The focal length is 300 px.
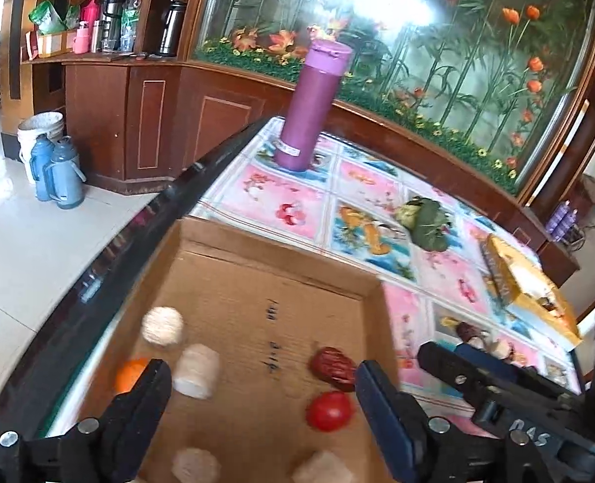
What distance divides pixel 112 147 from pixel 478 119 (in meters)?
1.811

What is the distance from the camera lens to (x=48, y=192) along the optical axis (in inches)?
45.35

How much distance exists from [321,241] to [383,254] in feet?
0.309

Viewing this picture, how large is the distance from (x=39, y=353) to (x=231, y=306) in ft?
0.560

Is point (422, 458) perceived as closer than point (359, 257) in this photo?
Yes

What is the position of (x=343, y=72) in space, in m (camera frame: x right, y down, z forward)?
(0.075, -0.257, 0.405)

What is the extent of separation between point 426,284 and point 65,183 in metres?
1.552

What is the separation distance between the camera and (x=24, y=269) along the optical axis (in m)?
0.904

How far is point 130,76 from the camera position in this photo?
3.471 ft

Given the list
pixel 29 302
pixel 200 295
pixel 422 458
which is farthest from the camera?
pixel 29 302

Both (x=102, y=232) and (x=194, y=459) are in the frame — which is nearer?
(x=194, y=459)

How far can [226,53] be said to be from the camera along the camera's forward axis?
117.3cm

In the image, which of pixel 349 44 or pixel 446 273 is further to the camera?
pixel 349 44

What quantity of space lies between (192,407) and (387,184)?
0.527 m

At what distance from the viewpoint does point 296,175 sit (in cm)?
48.8

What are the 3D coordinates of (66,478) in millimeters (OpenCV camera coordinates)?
(-52, 53, 37)

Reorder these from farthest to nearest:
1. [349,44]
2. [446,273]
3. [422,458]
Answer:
[349,44] > [446,273] > [422,458]

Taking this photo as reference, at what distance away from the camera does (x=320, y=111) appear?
1.451 feet

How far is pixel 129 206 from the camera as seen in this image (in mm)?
1390

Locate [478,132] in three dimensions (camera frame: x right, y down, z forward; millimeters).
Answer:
(909, -570, 1257)

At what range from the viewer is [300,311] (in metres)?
0.274

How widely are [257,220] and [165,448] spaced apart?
271mm

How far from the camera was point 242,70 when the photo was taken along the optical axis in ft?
3.902
